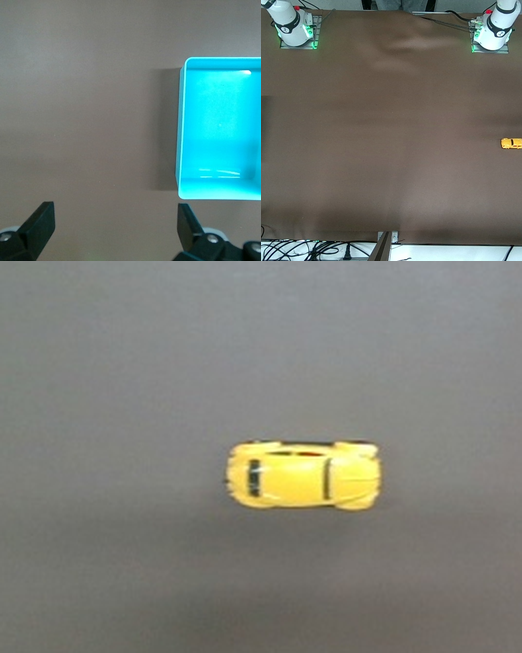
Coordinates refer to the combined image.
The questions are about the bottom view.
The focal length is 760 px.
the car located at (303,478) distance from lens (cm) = 52
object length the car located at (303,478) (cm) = 11
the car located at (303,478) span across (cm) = 4
